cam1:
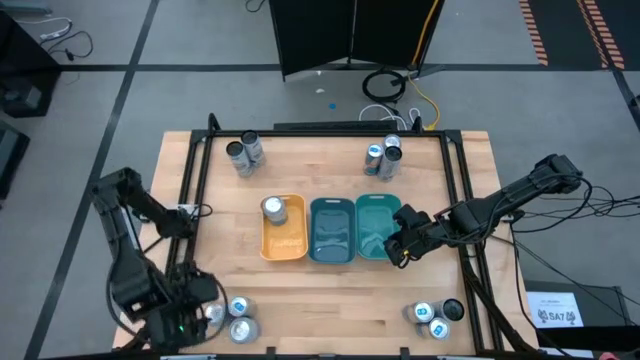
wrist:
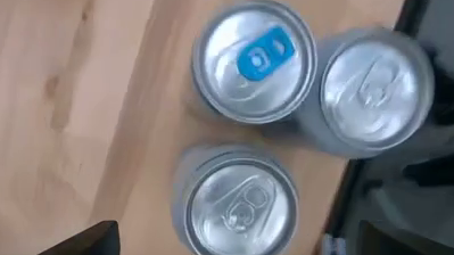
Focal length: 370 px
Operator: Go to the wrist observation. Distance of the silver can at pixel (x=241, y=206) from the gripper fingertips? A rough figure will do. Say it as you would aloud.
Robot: Six centimetres
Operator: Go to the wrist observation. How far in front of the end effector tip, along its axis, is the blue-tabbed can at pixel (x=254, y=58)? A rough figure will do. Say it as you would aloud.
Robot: Six centimetres
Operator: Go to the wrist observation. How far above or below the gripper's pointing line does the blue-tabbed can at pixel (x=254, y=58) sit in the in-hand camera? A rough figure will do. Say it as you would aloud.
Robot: Five centimetres up
